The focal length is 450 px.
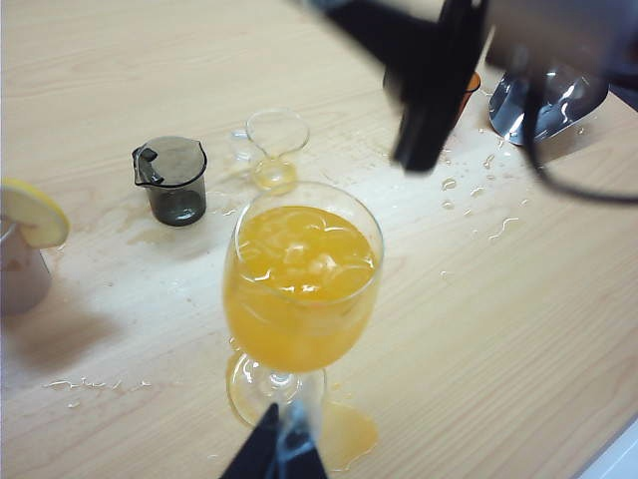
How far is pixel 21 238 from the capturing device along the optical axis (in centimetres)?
30.5

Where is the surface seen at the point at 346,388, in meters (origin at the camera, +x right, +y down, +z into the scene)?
(0.015, 0.118, 0.361)

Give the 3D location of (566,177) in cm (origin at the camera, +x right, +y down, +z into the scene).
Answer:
(28.5, -7.6, 54.3)

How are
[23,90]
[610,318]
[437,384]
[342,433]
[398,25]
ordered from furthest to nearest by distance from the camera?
[23,90] > [610,318] > [437,384] > [342,433] > [398,25]

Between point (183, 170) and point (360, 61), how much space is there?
0.325m

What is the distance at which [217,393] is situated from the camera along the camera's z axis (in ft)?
1.130

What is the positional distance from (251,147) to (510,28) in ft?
1.242

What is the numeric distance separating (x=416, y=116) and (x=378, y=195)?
324 millimetres

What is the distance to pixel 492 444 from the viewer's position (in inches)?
13.92

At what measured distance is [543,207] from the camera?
20.00 inches

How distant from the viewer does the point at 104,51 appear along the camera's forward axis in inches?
21.39

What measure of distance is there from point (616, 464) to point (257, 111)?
1.583 ft

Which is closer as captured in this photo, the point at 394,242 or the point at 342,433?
the point at 342,433

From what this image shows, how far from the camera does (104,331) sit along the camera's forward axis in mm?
358

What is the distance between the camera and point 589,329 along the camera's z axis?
1.397 feet

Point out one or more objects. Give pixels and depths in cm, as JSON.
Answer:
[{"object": "goblet", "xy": [301, 284], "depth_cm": 20.1}]

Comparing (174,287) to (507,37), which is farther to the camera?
(174,287)

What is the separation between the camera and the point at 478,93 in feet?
2.001
